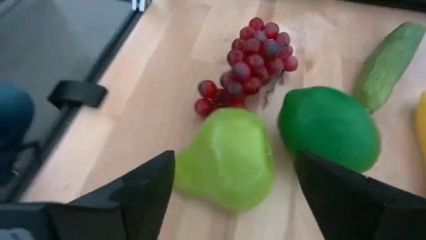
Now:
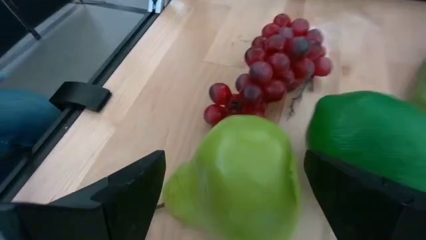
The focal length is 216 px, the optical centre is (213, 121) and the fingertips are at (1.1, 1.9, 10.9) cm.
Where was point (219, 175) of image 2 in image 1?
[214, 158]
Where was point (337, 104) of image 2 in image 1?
[300, 97]
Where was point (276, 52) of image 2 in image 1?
[253, 53]
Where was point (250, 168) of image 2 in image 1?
[238, 150]
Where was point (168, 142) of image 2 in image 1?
[165, 132]
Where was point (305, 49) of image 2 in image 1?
[275, 51]
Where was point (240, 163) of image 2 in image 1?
[231, 147]
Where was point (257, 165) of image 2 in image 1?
[243, 148]
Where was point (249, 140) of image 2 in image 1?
[237, 128]
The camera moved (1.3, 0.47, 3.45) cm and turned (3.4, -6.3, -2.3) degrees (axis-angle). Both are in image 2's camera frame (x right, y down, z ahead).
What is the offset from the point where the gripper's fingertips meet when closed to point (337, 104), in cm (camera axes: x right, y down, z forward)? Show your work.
Match in image 1: (300, 97)
Lens distortion: small
Without the rotation = (300, 97) rotated by (-3.4, 6.3, 2.3) degrees = (329, 113)
Parallax in y = 113 - 104 = 9 px, too small to triangulate
Depth by eye ≈ 13.4 cm
Right of the camera = (x - centre x) * depth / focal length = (337 - 213) * 13.4 / 216 = 7.7 cm
Down from the camera = (y - centre y) * depth / focal length = (104 - 121) * 13.4 / 216 = -1.1 cm
From the fingertips = (right, down, depth) - fingertips = (7.7, -1.1, 13.4) - (1.1, 1.9, 10.9) = (6.6, -3.0, 2.5) cm
Between the fingers? no
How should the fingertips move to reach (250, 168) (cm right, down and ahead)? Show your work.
Match in image 1: (238, 150)
Lens distortion: small
Without the rotation = (238, 150) rotated by (-3.4, 6.3, 2.3) degrees = (261, 165)
Parallax in x = 261 - 250 = 11 px
Pixels from centre = 261 - 213 = 48 px
Depth = (focal length * move right - pixels from centre * move ahead) / parallax = (216 * 1.3 - 48 * 3.45) / 11 = (280.8 - 165.6) / 11 = 115.2 / 11 = 10.5 cm
Right of the camera = (x - centre x) * depth / focal length = (250 - 213) * 10.5 / 216 = 1.8 cm
Down from the camera = (y - centre y) * depth / focal length = (168 - 121) * 10.5 / 216 = 2.3 cm
From the fingertips = (right, down, depth) - fingertips = (1.8, 2.3, 10.5) - (1.1, 1.9, 10.9) = (0.7, 0.4, -0.4) cm
Between the fingers? yes
